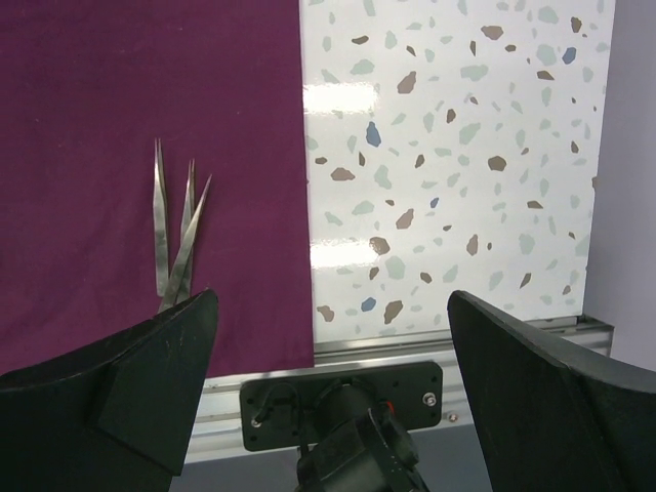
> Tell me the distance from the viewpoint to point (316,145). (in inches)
Roughly 13.6 inches from the viewpoint.
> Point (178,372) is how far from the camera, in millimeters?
Roughly 112 millimeters.
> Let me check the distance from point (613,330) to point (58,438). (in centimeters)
approx 51.2 centimeters
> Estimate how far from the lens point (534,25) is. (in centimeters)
It's roughly 35.4 centimeters from the lens.
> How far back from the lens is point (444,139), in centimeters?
About 36.3 centimeters.
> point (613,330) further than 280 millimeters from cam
Yes.
